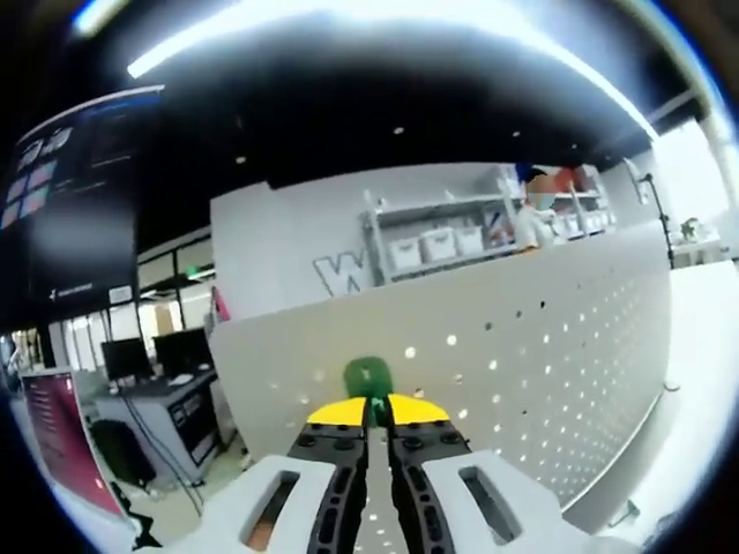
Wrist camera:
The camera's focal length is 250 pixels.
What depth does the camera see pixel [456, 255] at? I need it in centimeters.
212.9 centimeters

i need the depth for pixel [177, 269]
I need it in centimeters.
289.4 centimeters

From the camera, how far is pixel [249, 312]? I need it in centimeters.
233.3 centimeters

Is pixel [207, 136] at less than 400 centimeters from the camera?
Yes

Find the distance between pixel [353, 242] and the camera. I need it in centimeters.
269.6 centimeters

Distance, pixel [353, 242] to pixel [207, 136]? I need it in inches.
75.9 inches

